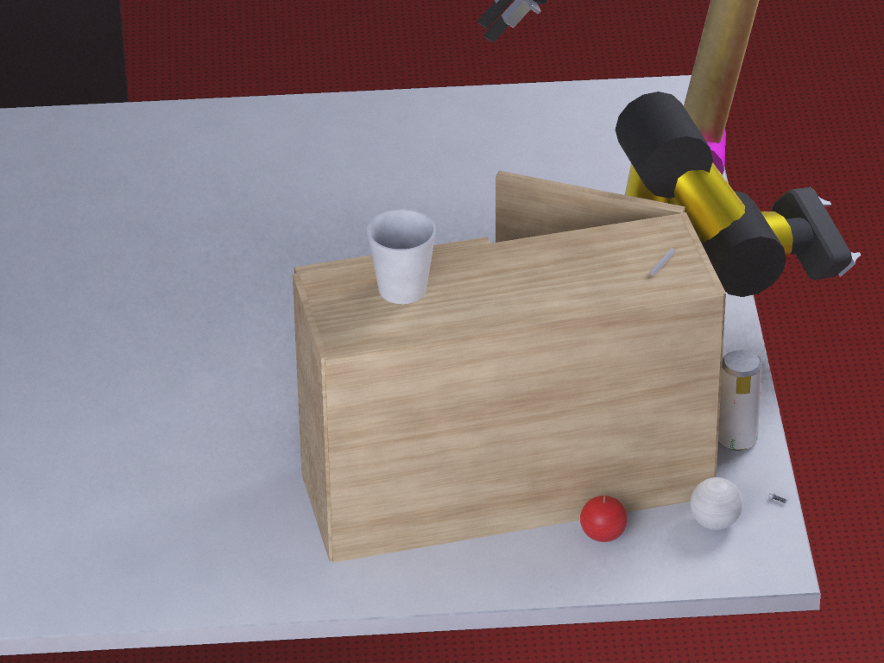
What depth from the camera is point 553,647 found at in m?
5.59

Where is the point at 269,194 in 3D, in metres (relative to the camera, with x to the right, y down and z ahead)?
(-0.247, -0.197, 4.992)

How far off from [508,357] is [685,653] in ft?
4.74

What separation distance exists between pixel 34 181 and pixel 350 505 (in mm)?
940

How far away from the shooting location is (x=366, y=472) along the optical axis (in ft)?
14.13

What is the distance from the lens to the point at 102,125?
16.822 ft

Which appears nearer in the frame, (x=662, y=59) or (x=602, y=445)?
(x=602, y=445)

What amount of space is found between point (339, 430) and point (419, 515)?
19.0 centimetres

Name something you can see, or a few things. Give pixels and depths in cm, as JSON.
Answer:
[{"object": "ball", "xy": [716, 503], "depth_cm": 438.5}, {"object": "cup", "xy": [401, 253], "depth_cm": 419.7}]

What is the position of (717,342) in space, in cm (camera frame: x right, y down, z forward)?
(34.2, 1.3, 431.4)

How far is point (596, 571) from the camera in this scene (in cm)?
437.3

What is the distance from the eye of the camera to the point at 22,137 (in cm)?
510.6

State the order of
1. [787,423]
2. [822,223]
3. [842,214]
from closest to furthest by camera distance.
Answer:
[822,223] < [787,423] < [842,214]

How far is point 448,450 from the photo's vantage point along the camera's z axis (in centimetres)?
431.7

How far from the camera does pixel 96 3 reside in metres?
6.31

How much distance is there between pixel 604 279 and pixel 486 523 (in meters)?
0.36

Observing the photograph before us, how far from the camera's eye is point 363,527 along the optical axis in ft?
14.31

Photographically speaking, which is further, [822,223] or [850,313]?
[850,313]
